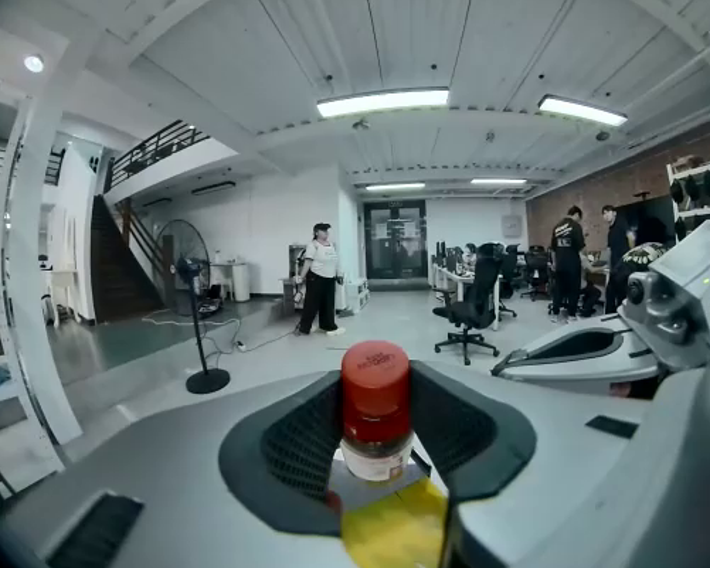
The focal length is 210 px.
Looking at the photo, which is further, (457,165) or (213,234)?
(213,234)

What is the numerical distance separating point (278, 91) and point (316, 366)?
297.9 centimetres

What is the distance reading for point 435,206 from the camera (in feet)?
16.149

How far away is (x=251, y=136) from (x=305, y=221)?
178.0cm

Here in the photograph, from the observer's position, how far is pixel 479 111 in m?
1.931

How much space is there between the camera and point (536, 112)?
168.0cm

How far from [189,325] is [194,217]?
3263 mm

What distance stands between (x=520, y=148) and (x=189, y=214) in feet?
23.850

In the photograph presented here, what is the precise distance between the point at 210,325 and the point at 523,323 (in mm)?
4355

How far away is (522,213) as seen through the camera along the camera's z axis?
4.391m

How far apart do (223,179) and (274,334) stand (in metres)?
3.540

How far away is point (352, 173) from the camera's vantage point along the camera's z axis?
4.340m

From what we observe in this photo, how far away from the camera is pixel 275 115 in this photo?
2.160 metres

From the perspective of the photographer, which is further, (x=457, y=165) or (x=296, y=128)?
(x=457, y=165)

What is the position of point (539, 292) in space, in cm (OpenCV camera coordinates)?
(410.6, 30.7, 382.3)

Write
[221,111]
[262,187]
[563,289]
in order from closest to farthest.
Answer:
[221,111] < [563,289] < [262,187]

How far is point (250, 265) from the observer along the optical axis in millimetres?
4307

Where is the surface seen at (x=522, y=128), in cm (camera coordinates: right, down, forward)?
(244.7, -226.7, 208.3)

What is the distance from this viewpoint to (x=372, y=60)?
4.358 feet

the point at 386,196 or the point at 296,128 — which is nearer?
the point at 296,128

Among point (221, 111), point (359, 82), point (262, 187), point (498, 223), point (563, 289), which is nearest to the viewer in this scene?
point (359, 82)

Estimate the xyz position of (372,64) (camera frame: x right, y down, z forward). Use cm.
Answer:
(10.3, -203.2, 138.2)

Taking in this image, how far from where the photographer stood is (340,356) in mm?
2412
